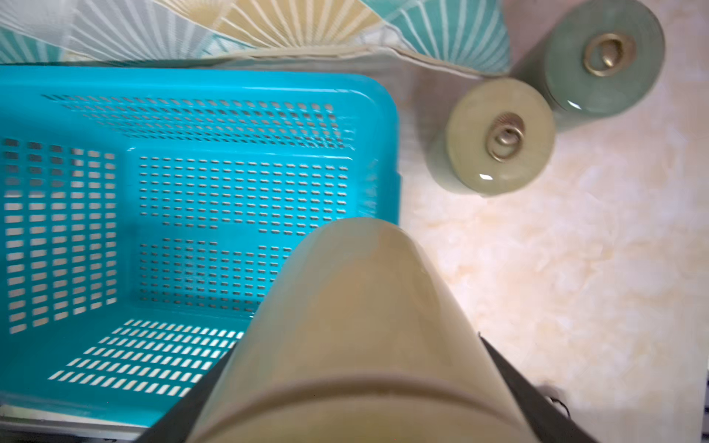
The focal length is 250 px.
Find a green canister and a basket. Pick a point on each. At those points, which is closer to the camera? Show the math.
Green canister: at (594, 65), depth ≈ 17.6 cm
Basket: at (173, 174), depth ≈ 30.0 cm
Depths: 17.6 < 30.0
Closer: green canister
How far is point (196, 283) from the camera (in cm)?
30.4
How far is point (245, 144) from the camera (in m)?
0.279
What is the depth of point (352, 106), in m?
0.191
